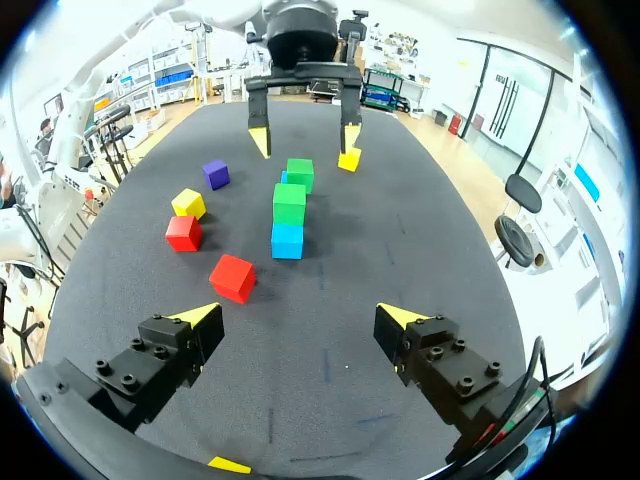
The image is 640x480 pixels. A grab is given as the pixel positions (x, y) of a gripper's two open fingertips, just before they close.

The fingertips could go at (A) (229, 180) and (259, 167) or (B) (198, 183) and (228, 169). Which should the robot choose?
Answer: B

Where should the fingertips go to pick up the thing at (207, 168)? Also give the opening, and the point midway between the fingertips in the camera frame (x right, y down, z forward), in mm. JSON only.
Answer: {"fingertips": [[201, 186], [231, 171]], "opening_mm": 53, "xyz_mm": [-134, -81, 288]}

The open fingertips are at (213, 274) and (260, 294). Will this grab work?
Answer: Yes

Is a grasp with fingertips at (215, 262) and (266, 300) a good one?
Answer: Yes

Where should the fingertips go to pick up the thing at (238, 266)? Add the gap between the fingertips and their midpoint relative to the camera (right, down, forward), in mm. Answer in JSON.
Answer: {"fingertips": [[207, 302], [262, 265]], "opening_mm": 65, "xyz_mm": [-67, 48, 187]}

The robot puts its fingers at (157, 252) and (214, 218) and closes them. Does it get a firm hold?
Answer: Yes

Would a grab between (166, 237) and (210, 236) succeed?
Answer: Yes

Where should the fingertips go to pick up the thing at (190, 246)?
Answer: [[167, 242], [207, 231]]

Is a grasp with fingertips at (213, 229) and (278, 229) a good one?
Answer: No

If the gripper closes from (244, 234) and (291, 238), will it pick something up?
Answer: No

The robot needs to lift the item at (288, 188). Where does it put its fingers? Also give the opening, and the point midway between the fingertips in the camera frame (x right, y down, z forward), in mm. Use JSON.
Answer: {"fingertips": [[263, 222], [313, 224]], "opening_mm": 50, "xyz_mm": [-18, -10, 211]}

